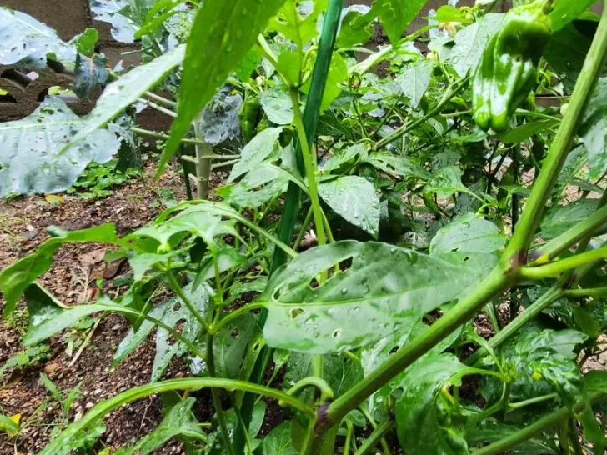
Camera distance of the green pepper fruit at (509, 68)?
294 mm.
